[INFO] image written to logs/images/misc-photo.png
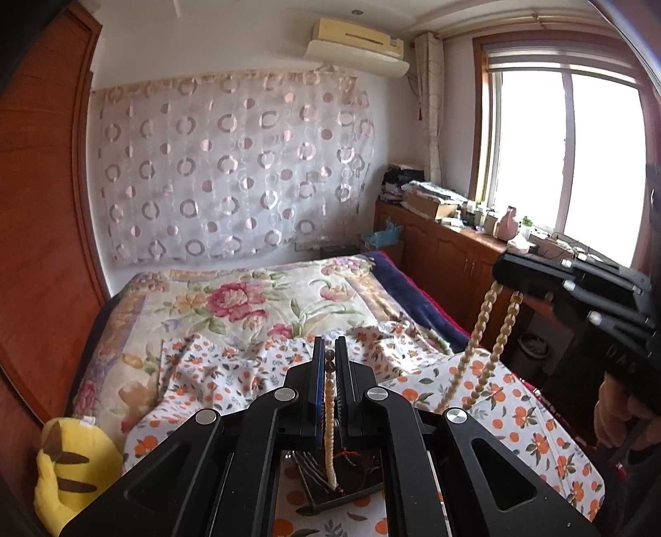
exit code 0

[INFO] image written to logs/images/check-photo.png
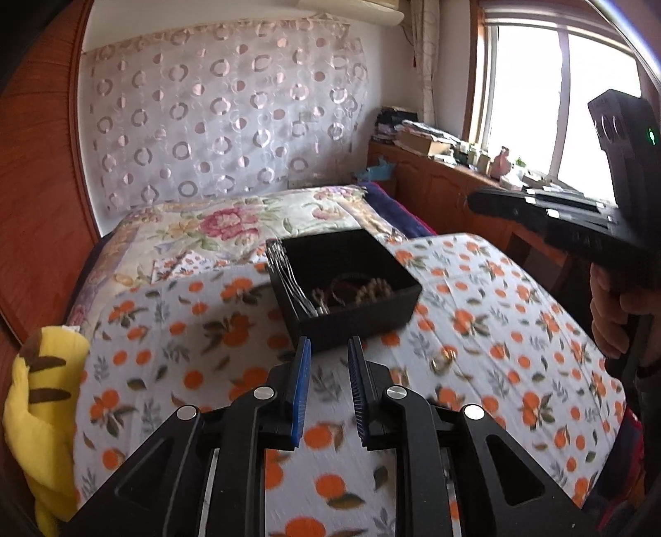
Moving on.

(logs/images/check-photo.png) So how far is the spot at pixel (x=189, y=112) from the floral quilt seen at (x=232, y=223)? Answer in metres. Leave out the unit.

1.20

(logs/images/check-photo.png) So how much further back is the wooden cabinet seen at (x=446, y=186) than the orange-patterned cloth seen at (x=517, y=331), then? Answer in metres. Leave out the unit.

1.19

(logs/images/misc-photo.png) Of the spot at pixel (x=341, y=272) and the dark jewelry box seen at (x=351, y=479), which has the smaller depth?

dark jewelry box seen at (x=351, y=479)

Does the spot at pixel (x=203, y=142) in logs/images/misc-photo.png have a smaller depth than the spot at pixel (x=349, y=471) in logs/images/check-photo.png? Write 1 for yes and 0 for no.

0

